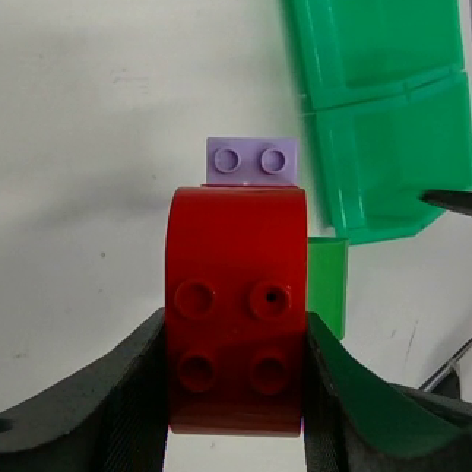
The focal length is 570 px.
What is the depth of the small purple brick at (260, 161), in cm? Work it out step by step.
Actual span ≈ 3.1 cm
Edges: (206, 161), (297, 161)
Span in pixels = 297 - 206 = 91 px
Depth = focal length · actual span / span in pixels = 570 · 3.1 / 91 = 19.4 cm
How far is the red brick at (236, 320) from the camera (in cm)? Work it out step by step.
Actual span ≈ 5.9 cm
Edges: (236, 186), (236, 434)
Span in pixels = 434 - 186 = 248 px
Depth = focal length · actual span / span in pixels = 570 · 5.9 / 248 = 13.6 cm
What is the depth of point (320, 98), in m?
0.466
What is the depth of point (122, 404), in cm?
9.0
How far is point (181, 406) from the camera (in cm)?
13.2
